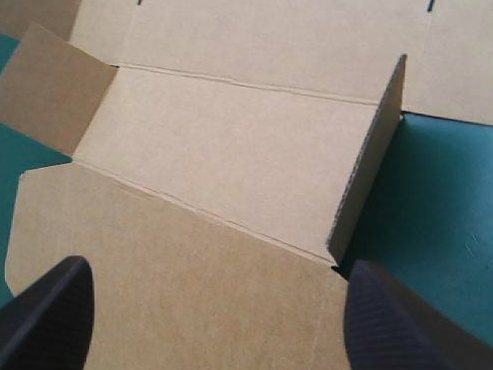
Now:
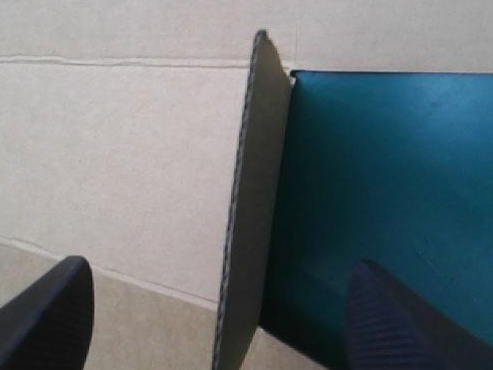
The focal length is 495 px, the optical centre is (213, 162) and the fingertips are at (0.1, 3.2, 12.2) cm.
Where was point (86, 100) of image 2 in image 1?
[244, 109]
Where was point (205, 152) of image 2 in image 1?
[324, 154]
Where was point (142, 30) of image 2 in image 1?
[298, 71]
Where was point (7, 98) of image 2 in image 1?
[183, 99]
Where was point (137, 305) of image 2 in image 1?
[245, 249]
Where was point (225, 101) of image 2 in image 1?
[348, 123]
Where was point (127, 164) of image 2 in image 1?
[263, 154]
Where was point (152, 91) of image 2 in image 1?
[294, 110]
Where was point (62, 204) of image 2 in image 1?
[206, 174]
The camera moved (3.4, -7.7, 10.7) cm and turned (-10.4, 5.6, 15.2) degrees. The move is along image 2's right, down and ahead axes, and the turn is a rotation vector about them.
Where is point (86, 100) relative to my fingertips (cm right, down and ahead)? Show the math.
Match in image 1: (244, 109)
Lens distortion: small
Without the rotation = (244, 109) rotated by (10.4, -5.6, -15.2) degrees = (169, 16)
Parallax in y = 16 - 100 = -84 px
Pixels from centre = 16 - 162 = -146 px
Depth = (focal length * move down - pixels from centre * move ahead) / parallax = (495 * (-7.7) - (-146) * 10.7) / (-84) = (-3811.5 - (-1562.2)) / (-84) = -2249.3 / (-84) = 26.8 cm
Right of the camera = (x - centre x) * depth / focal length = (86 - 213) * 26.8 / 495 = -6.9 cm
Down from the camera = (y - centre y) * depth / focal length = (100 - 162) * 26.8 / 495 = -3.4 cm
Offset = (right, down, depth) - fingertips = (-6.9, -3.4, 26.8) - (0.1, 3.2, 12.2) = (-7.0, -6.6, 14.6) cm
Would closing now pinch that exact spot? no
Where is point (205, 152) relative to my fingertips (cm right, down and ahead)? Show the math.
Match in image 1: (324, 154)
Lens distortion: small
Without the rotation = (324, 154) rotated by (10.4, -5.6, -15.2) degrees = (259, 42)
Parallax in y = 42 - 152 = -110 px
Pixels from centre = 42 - 162 = -120 px
Depth = (focal length * move down - pixels from centre * move ahead) / parallax = (495 * (-7.7) - (-120) * 10.7) / (-110) = (-3811.5 - (-1284)) / (-110) = -2527.5 / (-110) = 23.0 cm
Right of the camera = (x - centre x) * depth / focal length = (205 - 213) * 23.0 / 495 = -0.4 cm
Down from the camera = (y - centre y) * depth / focal length = (152 - 162) * 23.0 / 495 = -0.5 cm
Offset = (right, down, depth) - fingertips = (-0.4, -0.5, 23.0) - (0.1, 3.2, 12.2) = (-0.5, -3.7, 10.8) cm
Would closing now pinch that exact spot? no
